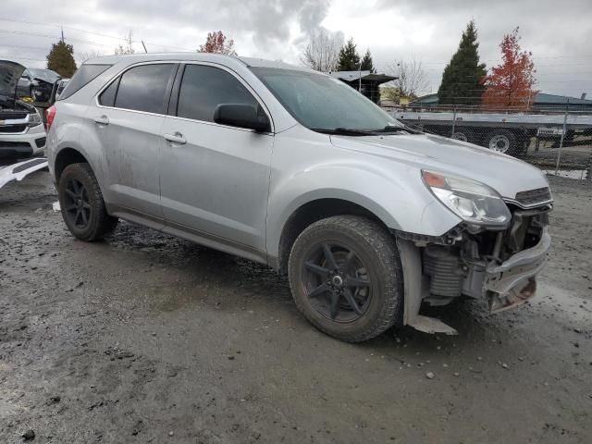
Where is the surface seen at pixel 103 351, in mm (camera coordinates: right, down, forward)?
(-1180, 795, 2918)

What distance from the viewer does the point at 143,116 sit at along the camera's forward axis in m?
4.10

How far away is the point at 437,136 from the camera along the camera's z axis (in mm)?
4102

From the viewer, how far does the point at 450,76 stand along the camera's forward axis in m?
39.1

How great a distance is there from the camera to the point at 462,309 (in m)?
3.76

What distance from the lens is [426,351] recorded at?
3.10 meters

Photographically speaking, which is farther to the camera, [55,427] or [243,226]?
[243,226]

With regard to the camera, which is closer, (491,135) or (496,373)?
(496,373)

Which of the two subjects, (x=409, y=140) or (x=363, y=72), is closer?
(x=409, y=140)

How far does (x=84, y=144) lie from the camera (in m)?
4.54

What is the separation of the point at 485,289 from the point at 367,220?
792 mm

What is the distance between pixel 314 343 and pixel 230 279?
1.31 m

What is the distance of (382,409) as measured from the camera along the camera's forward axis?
8.14 ft

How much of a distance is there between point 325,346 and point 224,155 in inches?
60.2

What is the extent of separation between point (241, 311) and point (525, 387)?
194 cm

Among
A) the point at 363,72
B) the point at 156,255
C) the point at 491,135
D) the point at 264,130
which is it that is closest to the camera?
the point at 264,130

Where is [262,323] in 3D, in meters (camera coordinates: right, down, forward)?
(-0.24, 0.72, 3.40)

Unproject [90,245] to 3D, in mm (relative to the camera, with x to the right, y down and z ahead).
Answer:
(-2147, 246, 4977)

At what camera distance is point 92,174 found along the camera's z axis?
4.66m

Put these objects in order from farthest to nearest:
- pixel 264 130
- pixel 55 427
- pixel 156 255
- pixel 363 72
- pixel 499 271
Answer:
1. pixel 363 72
2. pixel 156 255
3. pixel 264 130
4. pixel 499 271
5. pixel 55 427

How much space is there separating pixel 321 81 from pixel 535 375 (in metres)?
2.77

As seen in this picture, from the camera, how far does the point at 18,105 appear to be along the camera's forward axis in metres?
8.05

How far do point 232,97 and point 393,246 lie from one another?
1716mm
